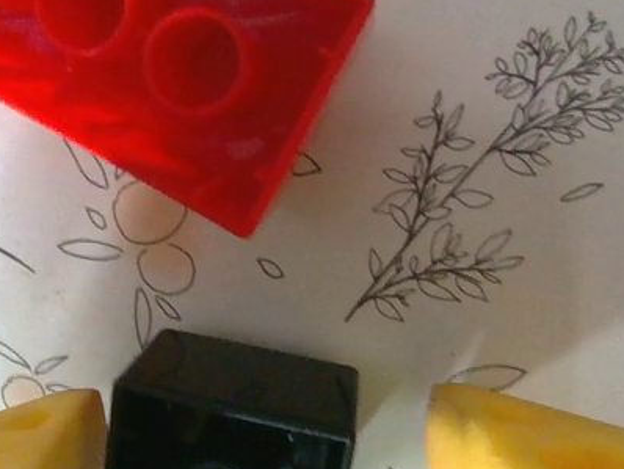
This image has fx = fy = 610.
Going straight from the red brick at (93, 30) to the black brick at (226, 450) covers 57 mm.
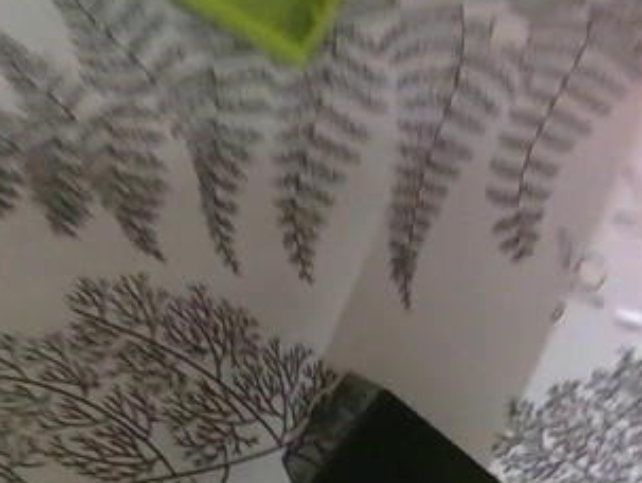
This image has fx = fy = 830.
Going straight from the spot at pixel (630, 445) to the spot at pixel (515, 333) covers 30 mm.
